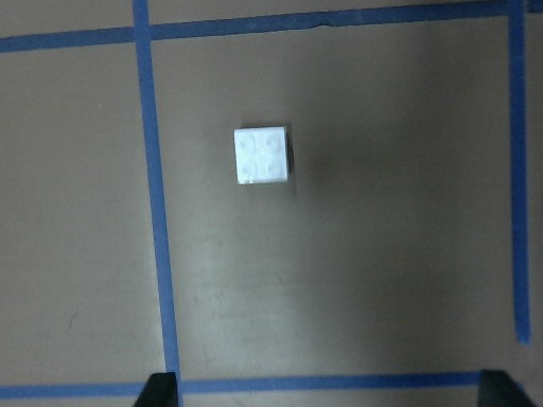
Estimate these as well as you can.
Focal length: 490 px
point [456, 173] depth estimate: 31.1 centimetres
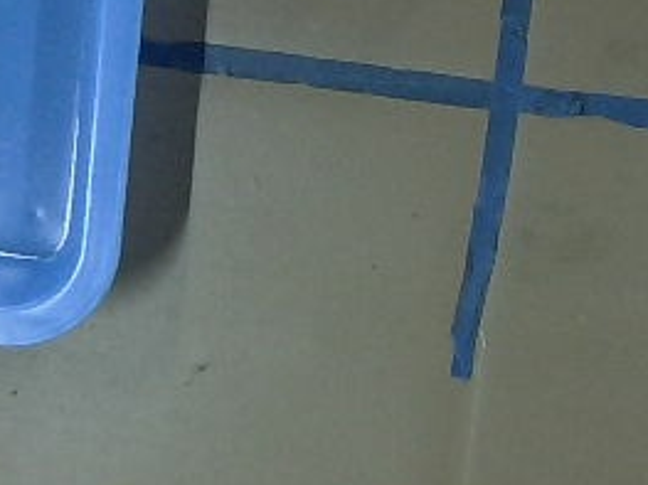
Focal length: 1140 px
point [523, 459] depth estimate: 41.2 centimetres
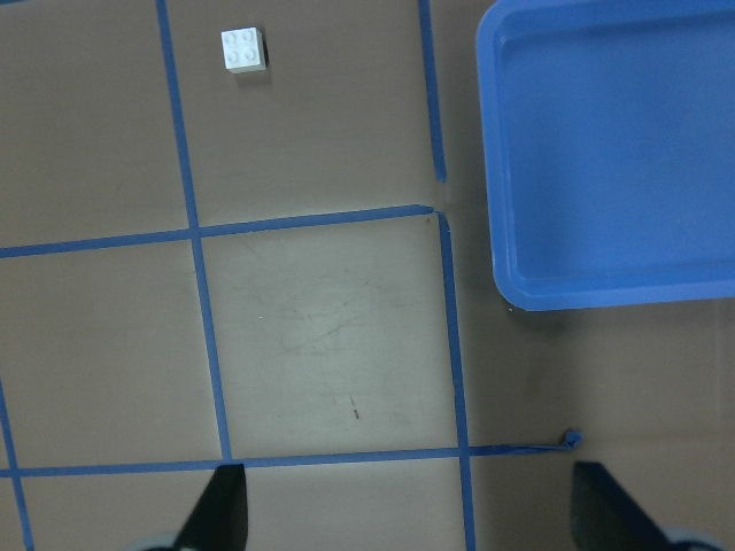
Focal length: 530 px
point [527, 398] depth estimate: 51.0 centimetres
